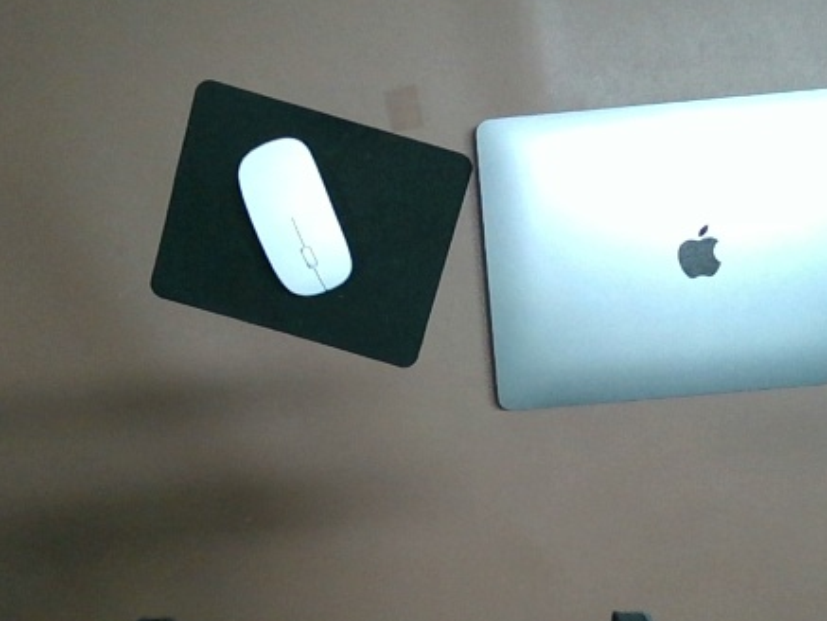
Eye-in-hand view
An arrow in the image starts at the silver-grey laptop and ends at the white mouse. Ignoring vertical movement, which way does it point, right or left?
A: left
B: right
A: left
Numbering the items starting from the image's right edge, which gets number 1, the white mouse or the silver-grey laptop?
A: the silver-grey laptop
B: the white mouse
A: the silver-grey laptop
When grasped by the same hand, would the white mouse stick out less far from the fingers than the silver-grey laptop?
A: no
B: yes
B: yes
